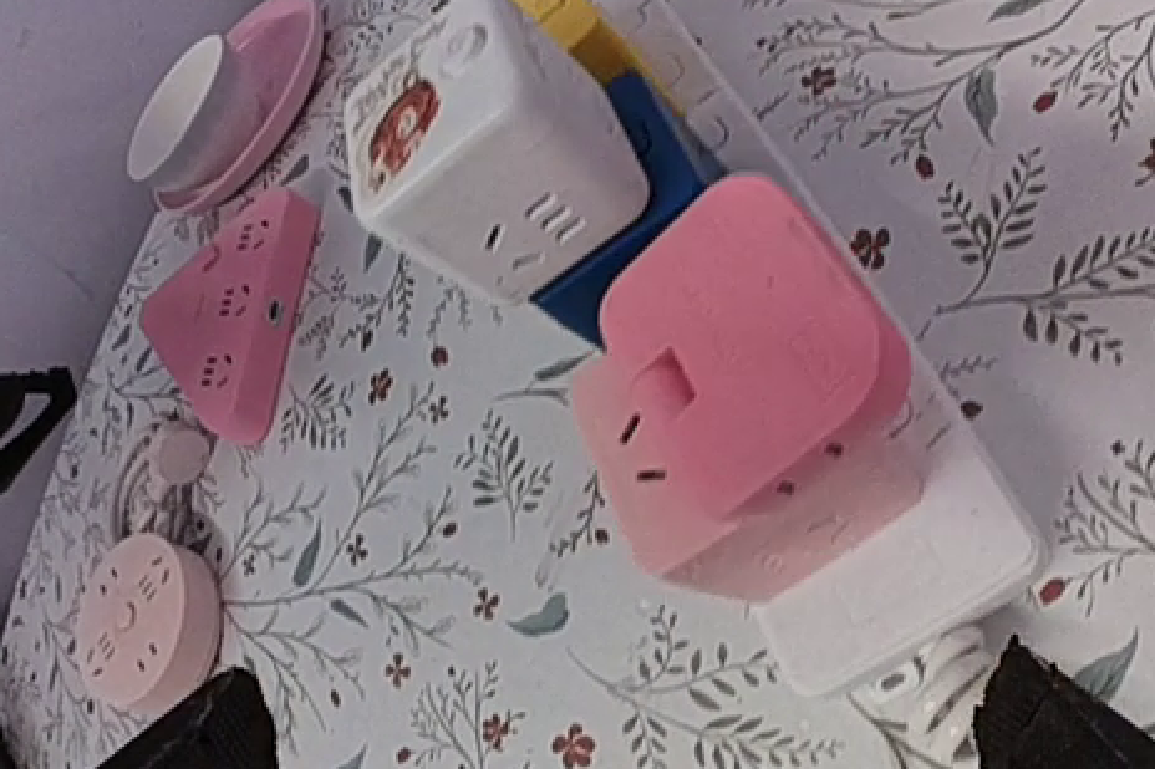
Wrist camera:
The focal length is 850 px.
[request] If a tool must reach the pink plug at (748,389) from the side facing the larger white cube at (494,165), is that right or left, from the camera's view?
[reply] Left.
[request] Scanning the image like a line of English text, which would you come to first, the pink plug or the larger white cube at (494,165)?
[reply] The larger white cube.
